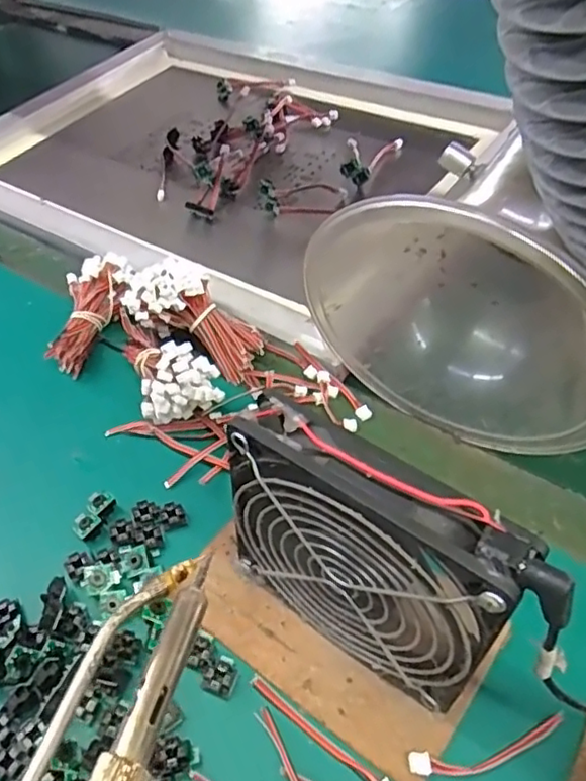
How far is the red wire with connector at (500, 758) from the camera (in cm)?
27.1
